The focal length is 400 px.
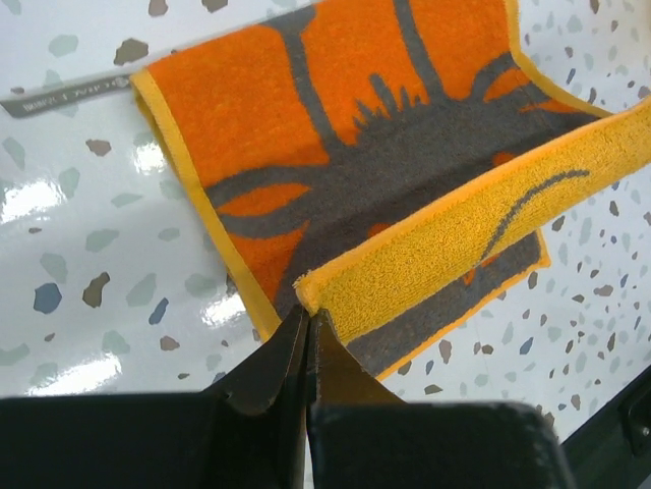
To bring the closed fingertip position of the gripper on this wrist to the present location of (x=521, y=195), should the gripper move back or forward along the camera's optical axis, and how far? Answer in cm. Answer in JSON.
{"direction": "forward", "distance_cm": 2.8}

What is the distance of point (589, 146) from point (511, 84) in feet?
0.397

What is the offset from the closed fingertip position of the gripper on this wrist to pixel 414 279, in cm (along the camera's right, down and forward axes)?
(4.1, -1.2, 1.0)

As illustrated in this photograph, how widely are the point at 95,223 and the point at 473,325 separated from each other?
0.919 ft

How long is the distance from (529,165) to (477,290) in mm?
158

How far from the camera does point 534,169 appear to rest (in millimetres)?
179

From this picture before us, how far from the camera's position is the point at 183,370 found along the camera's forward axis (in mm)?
233

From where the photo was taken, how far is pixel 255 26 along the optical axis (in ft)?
0.714

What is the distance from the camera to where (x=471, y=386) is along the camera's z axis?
333mm

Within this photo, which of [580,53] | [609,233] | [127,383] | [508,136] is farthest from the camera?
[609,233]

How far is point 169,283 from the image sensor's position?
0.738ft

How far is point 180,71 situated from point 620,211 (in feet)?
1.375

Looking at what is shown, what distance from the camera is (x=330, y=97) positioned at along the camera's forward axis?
0.792 feet

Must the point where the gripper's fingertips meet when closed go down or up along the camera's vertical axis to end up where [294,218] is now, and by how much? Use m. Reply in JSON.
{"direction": "up", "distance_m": 0.042}

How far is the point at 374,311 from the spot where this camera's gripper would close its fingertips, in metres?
0.026

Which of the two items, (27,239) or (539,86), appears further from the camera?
(539,86)

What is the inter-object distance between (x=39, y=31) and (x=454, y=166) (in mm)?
243

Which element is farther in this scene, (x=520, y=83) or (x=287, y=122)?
(x=520, y=83)

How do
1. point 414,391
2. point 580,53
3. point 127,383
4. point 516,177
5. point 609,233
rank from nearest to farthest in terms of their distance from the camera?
point 516,177 → point 127,383 → point 414,391 → point 580,53 → point 609,233

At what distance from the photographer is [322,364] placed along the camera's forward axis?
0.296 feet

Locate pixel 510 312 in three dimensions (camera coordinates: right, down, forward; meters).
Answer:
(0.155, 0.056, 0.343)

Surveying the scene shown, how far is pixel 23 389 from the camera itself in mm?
201

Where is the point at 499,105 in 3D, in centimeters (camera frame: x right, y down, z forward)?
(12.1, -10.2, 28.3)

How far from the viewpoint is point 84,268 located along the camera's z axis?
0.207 meters

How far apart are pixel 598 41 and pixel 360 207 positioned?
0.962ft

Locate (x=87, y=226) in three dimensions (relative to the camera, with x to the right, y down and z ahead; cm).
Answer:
(-12.7, -1.1, 20.5)

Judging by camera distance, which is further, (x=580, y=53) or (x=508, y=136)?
(x=580, y=53)
